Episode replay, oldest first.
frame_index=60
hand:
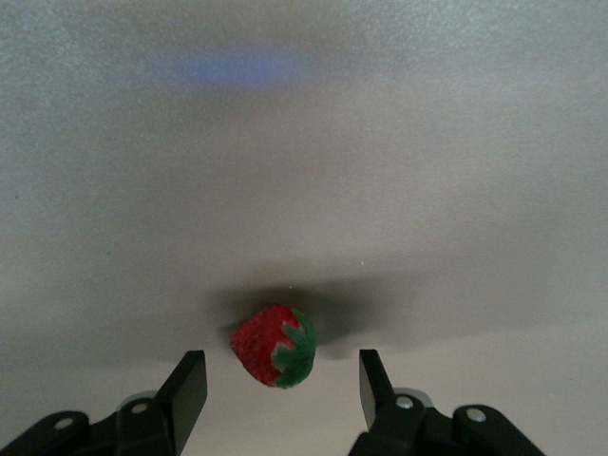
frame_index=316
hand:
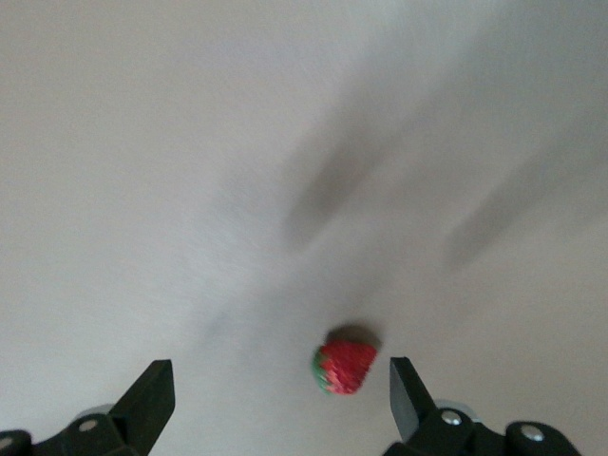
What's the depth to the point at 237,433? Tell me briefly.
28.2 centimeters from the camera.
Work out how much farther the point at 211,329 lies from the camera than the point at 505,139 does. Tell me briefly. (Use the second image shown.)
Roughly 7.1 centimeters.
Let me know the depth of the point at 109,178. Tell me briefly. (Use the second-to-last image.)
Close to 13.2 centimeters.
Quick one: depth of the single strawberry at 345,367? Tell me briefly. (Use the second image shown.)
Around 22.6 centimeters.
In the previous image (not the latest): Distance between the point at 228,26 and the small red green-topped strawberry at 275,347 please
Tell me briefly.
11.2 centimeters or so.
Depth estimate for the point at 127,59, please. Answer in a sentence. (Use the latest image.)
It's roughly 19.8 centimeters from the lens.
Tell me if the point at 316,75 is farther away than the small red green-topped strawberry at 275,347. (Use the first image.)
no
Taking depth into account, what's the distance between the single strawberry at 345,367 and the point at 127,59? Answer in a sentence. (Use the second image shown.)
I get 21.6 centimeters.
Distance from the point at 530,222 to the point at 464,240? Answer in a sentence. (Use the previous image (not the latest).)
It's about 2.6 centimeters.
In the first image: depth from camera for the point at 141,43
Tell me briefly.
Maybe 11.0 centimeters.
